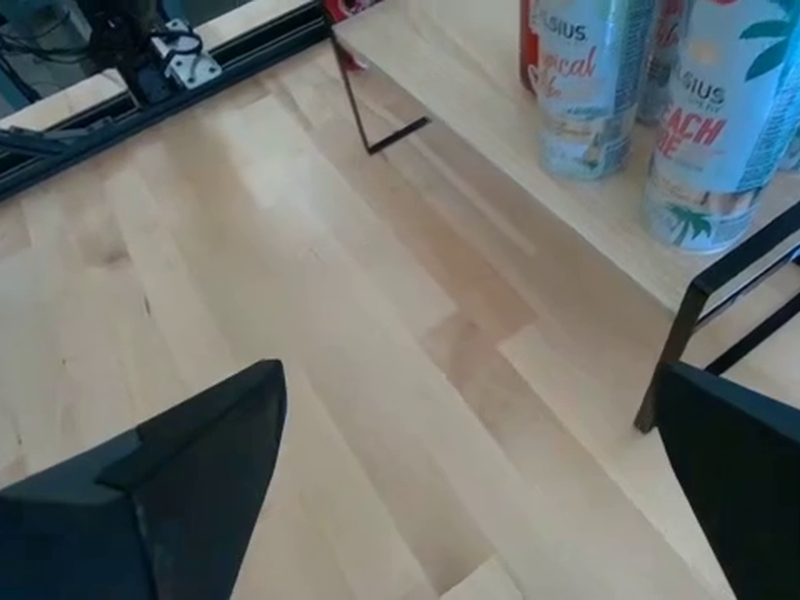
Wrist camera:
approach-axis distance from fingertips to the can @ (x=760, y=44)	11.8 cm
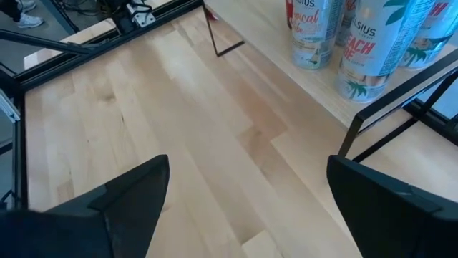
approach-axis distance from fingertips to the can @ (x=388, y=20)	11.9 cm
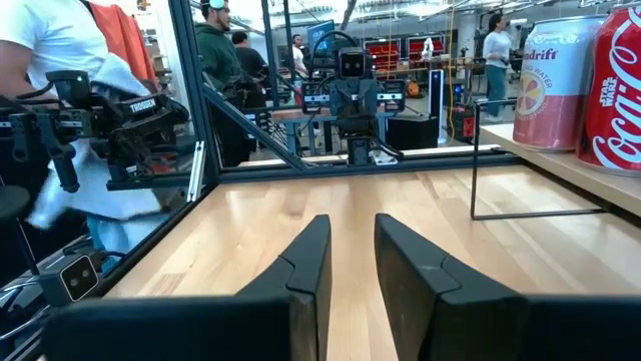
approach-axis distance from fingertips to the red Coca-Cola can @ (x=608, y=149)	14.7 cm
